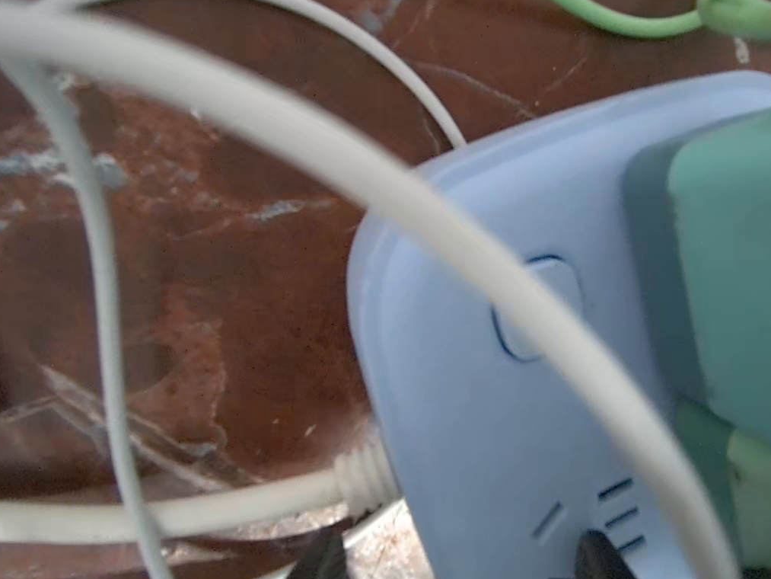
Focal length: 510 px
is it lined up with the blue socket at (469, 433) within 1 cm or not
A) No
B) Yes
A
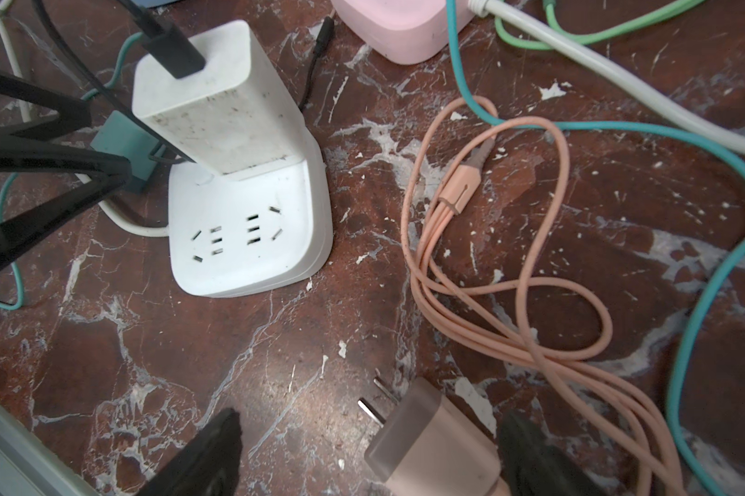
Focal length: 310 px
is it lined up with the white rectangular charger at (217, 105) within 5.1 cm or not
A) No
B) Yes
A
